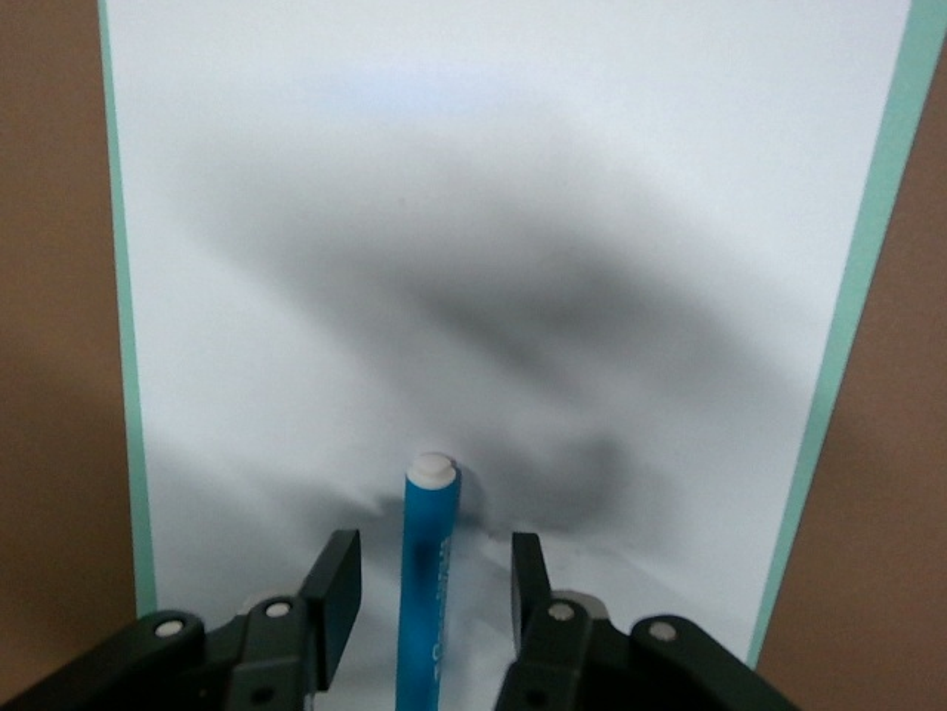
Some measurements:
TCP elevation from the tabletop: 27 millimeters
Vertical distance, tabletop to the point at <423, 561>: 18 millimeters
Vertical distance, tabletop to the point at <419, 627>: 18 millimeters
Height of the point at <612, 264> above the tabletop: 0 millimeters
